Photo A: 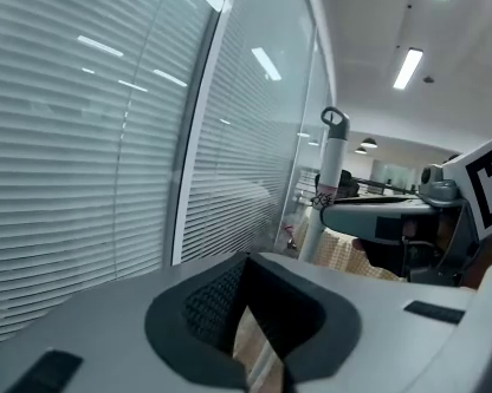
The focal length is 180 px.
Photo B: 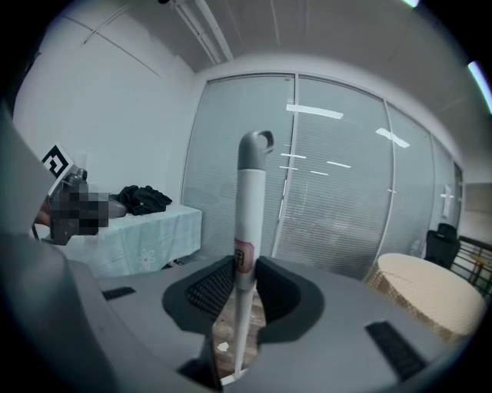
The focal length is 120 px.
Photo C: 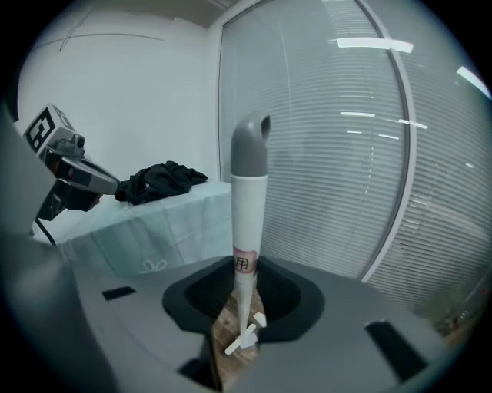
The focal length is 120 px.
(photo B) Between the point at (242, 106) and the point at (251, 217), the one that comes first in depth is the point at (251, 217).
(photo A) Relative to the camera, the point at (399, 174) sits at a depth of 163.8 inches.
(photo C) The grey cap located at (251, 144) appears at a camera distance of 2.6 inches.
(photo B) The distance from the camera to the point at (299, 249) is 36.9 inches.
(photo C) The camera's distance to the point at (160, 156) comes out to 27.1 inches.
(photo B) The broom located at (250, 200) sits 3.3 inches from the camera.
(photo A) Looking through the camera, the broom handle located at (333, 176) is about 7.0 inches away.
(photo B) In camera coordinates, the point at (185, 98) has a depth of 42.6 inches.
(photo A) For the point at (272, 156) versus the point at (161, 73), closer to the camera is the point at (161, 73).
